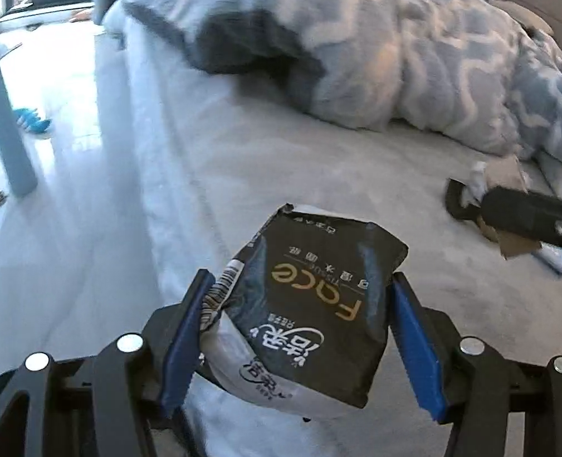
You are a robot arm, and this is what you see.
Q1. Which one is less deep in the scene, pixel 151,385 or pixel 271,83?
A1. Pixel 151,385.

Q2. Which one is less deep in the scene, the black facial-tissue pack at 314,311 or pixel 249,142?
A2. The black facial-tissue pack at 314,311.

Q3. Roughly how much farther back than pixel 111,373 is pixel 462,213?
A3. 0.213 m.

